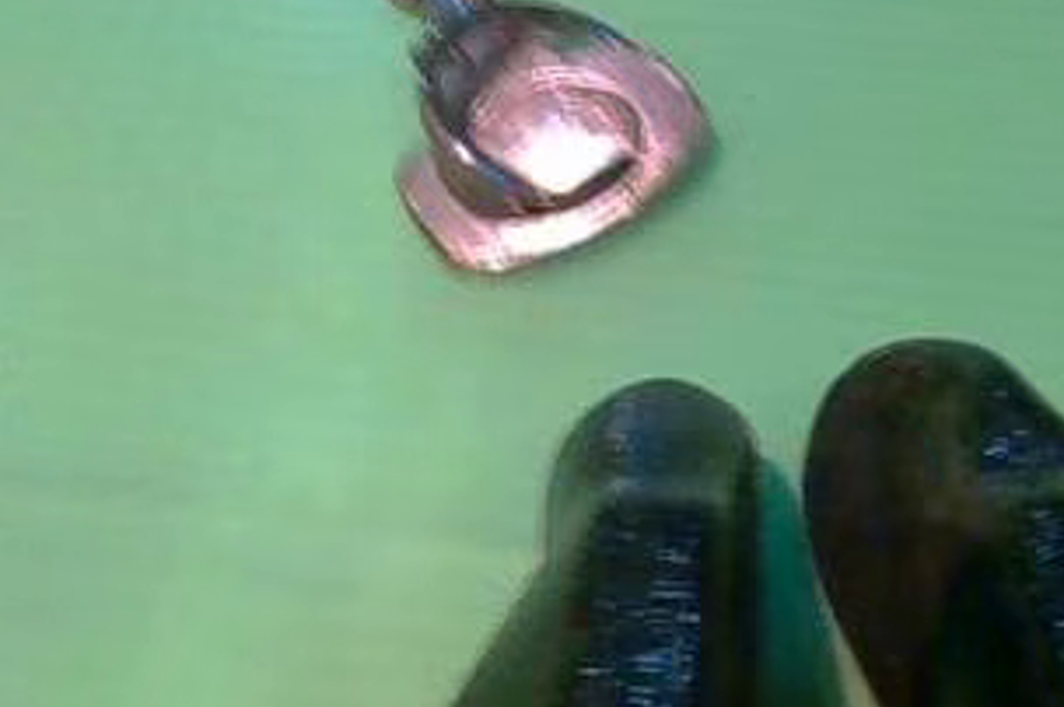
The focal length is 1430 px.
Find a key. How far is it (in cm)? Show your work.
Pixel: (565, 127)
Endpoints: (413, 211), (545, 5)
Span in pixels = √((545 − 413)² + (211 − 5)²) = 245 px
True span ≈ 2.3 cm
Distance = focal length × true span ÷ span in pixels = 1430 × 2.3 ÷ 245 = 13.4 cm
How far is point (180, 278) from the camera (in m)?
0.125
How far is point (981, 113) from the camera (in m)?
0.133
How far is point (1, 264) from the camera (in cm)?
12.6
